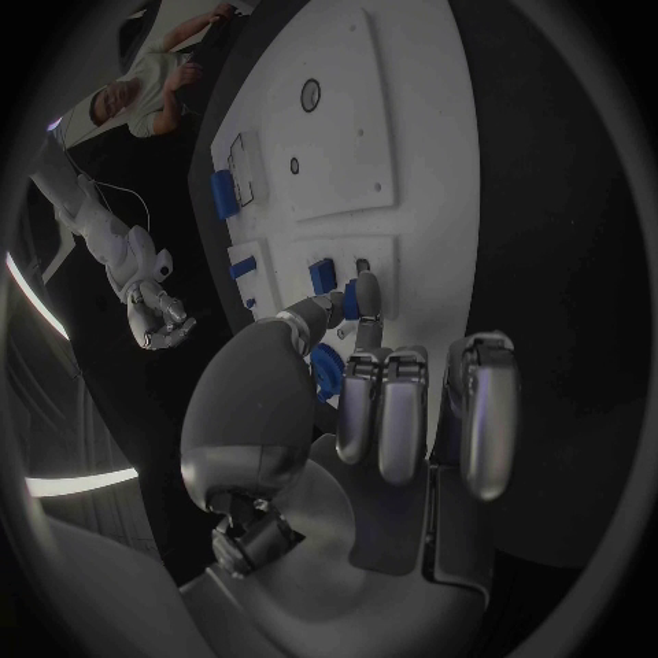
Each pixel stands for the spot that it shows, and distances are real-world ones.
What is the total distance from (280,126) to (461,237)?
6.63 inches

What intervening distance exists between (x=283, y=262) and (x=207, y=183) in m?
0.332

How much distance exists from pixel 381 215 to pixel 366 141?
0.041 meters

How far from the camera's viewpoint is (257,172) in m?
0.173

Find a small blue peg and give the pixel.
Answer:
(351, 300)

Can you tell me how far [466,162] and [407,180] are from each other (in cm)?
3.7

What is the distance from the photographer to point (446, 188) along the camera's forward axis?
8.1cm

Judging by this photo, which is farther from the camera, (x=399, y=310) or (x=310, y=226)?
(x=310, y=226)

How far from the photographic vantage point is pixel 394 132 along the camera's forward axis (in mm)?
85

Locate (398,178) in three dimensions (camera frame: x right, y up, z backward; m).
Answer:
(0.041, 0.076, -0.097)

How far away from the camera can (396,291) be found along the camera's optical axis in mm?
129

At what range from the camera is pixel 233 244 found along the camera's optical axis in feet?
1.045

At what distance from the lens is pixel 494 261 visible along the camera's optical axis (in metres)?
0.082

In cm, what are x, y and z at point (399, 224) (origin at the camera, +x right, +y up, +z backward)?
(4.4, 5.6, -11.1)

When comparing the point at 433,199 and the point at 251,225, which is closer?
the point at 433,199

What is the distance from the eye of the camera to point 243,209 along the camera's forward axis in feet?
0.796

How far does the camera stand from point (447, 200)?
0.084m

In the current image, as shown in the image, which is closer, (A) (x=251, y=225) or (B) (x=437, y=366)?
(B) (x=437, y=366)
